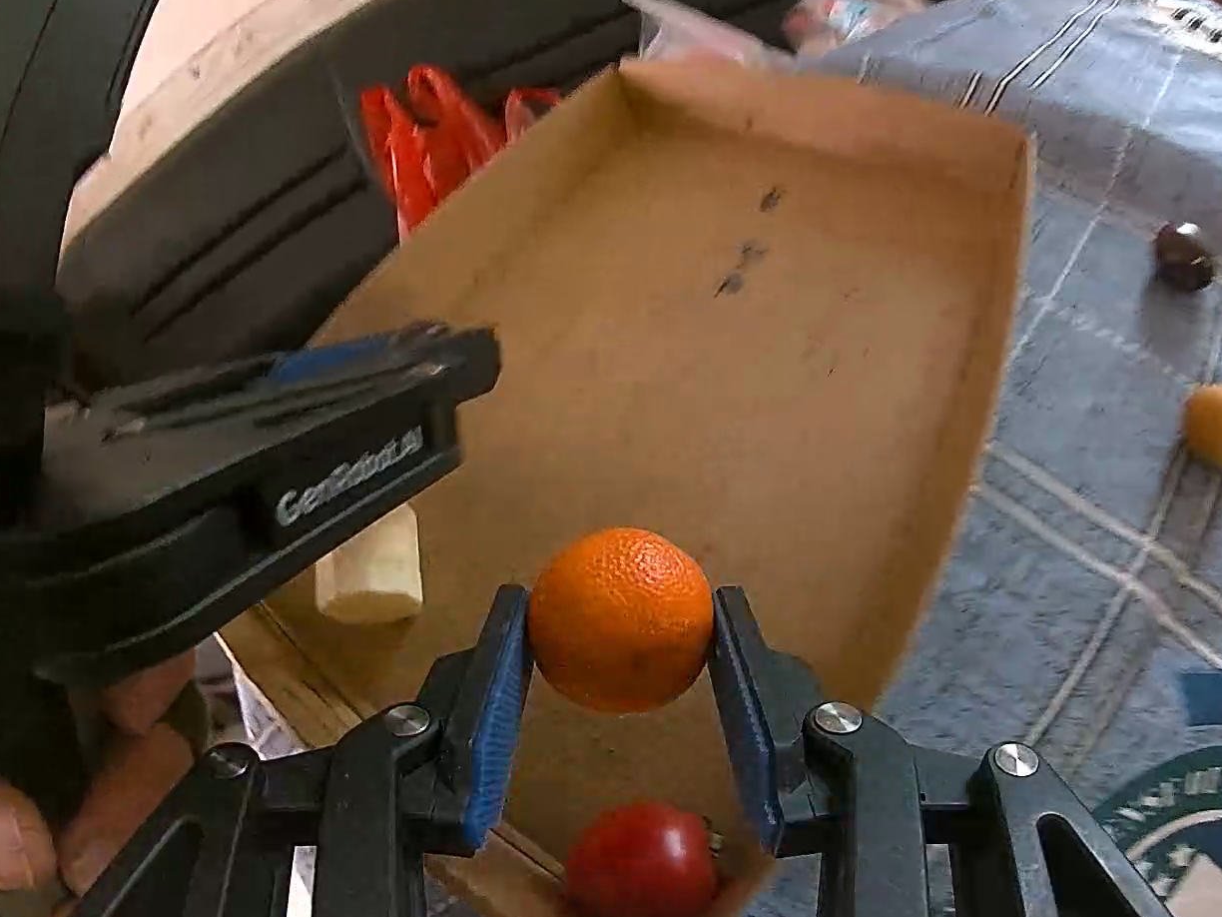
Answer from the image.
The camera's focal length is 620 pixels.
Question: Before the grasp: does the round orange at (619, 611) fit within a 8 centimeters grip aperture?
Answer: yep

Question: how far is it the round orange at (619, 611) to the tomato at (641, 873)
Answer: 5.9 centimeters

